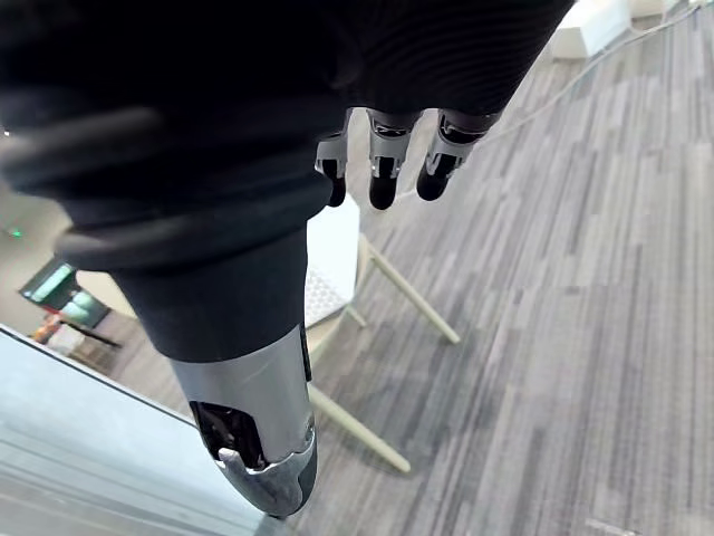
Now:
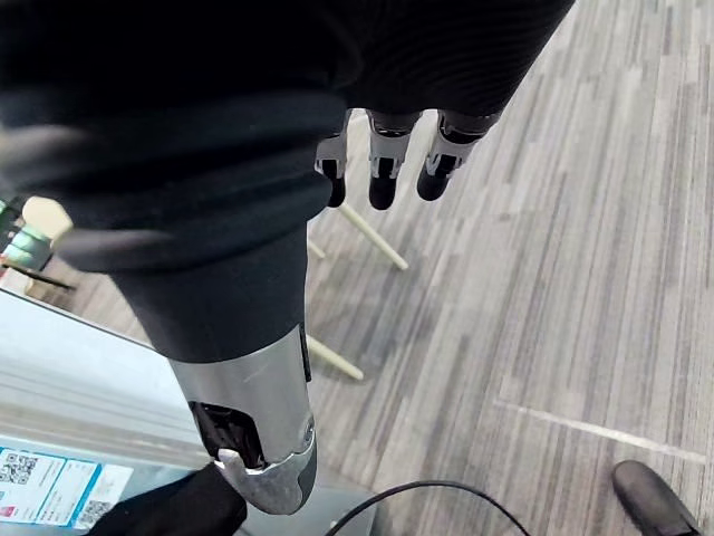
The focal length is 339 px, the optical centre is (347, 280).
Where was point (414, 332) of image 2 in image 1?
[472, 418]
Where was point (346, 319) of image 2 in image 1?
[388, 396]
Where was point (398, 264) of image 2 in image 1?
[449, 336]
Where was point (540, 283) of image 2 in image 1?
[629, 368]
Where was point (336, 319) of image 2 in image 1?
[377, 395]
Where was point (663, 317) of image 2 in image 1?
out of view
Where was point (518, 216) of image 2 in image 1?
[588, 289]
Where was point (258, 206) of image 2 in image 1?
on the gripper
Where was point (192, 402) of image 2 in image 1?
on the gripper
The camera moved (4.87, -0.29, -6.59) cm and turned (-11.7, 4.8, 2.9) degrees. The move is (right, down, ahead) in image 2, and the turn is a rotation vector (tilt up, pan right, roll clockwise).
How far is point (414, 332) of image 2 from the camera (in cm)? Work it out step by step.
Match in image 1: (472, 418)
Lens distortion: small
Corrected for the turn = (472, 418) rotated by (11.7, -4.8, -2.9) degrees = (439, 335)
Disparity in x = 439 - 414 = 25 px
Pixels from centre = 439 - 347 = 92 px
Depth = (focal length × move right - pixels from centre × move ahead) / disparity = (339 × 4.87 - 92 × (-6.59)) / 25 = (1650.93 - (-606.28)) / 25 = 2257.21 / 25 = 90.3 cm
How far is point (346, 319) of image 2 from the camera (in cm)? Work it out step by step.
Match in image 1: (388, 396)
Lens distortion: small
Corrected for the turn = (388, 396) rotated by (11.7, -4.8, -2.9) degrees = (362, 321)
Disparity in x = 362 - 346 = 16 px
Pixels from centre = 362 - 347 = 15 px
Depth = (focal length × move right - pixels from centre × move ahead) / disparity = (339 × 4.87 - 15 × (-6.59)) / 16 = (1650.93 - (-98.85)) / 16 = 1749.78 / 16 = 109.4 cm
